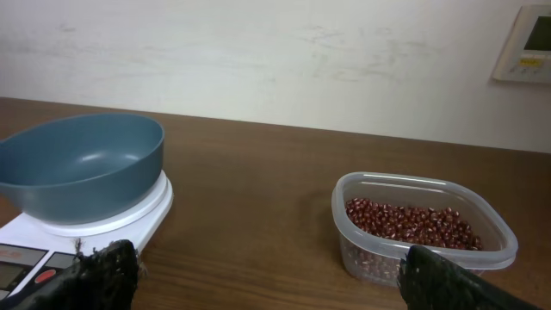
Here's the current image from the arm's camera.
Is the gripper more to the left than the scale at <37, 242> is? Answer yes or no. No.
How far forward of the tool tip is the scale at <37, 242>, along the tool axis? Approx. 14.5 centimeters.
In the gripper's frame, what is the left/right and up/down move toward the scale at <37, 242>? Left by 24.0 centimeters and down by 12.7 centimeters.
